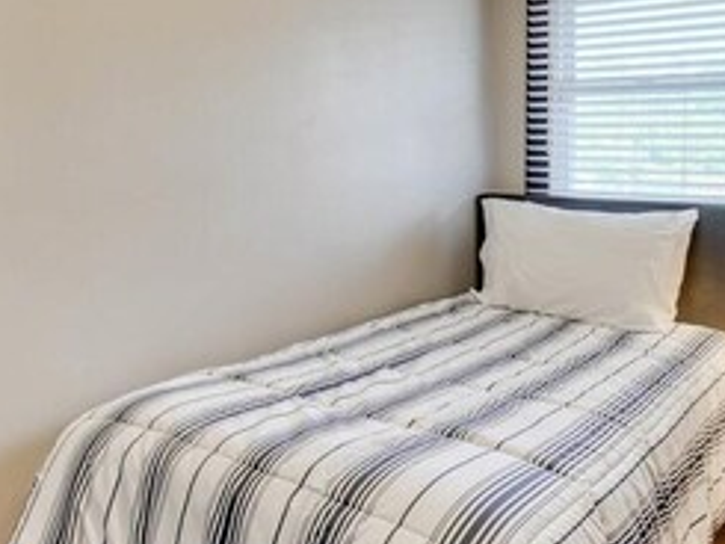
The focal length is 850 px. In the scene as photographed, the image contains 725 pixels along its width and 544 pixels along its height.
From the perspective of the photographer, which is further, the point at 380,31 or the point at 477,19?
the point at 477,19

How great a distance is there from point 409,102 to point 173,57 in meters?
1.16

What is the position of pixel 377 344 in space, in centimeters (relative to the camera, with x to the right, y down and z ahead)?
(4, 20, 254)

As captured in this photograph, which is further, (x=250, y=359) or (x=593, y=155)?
(x=593, y=155)

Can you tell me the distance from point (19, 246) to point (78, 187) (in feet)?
0.65

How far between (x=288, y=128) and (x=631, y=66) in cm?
151

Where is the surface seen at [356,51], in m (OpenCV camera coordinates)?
(-0.02, -0.75, 2.80)

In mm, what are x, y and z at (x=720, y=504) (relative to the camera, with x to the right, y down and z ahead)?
(908, 578, 2302)

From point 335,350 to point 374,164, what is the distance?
0.76 metres

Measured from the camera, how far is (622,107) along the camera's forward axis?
3.32 meters

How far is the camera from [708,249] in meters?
2.99

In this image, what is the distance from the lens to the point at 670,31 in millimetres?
3170

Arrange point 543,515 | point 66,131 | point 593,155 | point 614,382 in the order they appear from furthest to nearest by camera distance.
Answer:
point 593,155 → point 614,382 → point 66,131 → point 543,515

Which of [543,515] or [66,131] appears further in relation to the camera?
[66,131]

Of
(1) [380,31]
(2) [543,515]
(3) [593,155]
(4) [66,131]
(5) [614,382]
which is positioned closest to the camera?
(2) [543,515]

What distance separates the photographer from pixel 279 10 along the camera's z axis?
2458mm

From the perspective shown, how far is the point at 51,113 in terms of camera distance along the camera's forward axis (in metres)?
1.84

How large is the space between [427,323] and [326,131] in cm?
72

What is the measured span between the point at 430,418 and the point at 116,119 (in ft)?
3.31

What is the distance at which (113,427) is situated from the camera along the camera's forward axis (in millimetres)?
1857

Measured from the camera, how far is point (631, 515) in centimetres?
171

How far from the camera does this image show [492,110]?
359 cm

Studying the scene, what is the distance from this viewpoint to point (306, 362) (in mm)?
2316
